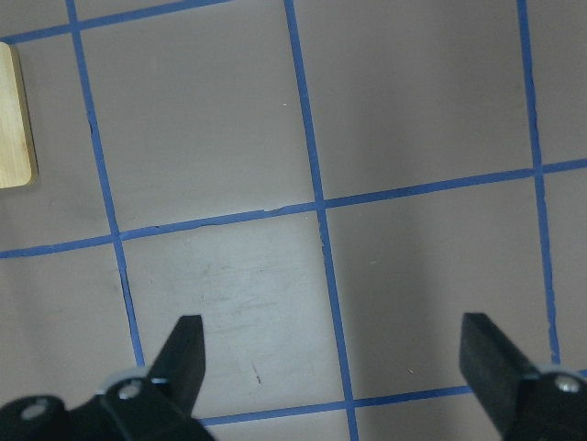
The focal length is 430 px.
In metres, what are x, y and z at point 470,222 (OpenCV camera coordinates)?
(0.189, 0.004, 0.476)

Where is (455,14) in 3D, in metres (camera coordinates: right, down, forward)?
(0.164, -0.217, 0.453)

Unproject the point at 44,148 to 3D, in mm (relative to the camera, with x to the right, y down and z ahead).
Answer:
(-293, -81, 489)

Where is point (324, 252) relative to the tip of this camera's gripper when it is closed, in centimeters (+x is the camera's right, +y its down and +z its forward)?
(1.5, -0.1, 32.9)

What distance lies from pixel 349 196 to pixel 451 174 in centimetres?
11.4

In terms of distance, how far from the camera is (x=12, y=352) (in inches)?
20.44

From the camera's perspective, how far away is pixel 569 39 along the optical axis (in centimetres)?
45.1

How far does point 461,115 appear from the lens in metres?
0.464

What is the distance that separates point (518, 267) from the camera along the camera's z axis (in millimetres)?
479

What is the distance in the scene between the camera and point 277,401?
0.511m

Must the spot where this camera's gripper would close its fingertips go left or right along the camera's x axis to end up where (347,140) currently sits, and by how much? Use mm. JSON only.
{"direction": "right", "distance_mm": 39}

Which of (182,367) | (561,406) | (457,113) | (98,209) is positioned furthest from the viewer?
(98,209)

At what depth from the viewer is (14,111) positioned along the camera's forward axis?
0.477m

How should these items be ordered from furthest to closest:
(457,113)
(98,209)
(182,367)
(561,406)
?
(98,209) > (457,113) > (182,367) > (561,406)

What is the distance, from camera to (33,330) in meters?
0.515

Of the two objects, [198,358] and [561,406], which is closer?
[561,406]

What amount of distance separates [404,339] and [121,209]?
1.175 ft

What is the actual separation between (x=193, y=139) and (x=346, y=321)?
0.270 m

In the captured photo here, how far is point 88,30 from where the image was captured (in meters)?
0.473

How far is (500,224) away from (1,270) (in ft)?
1.905

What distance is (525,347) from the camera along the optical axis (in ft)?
1.604

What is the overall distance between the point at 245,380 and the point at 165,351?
42.2cm

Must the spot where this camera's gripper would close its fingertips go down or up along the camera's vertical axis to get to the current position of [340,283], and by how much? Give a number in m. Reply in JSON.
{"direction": "down", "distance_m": 0.035}

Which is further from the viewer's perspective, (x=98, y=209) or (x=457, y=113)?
(x=98, y=209)

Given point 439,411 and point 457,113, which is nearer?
point 457,113

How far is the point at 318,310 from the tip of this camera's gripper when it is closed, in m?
0.344

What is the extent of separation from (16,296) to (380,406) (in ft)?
1.485
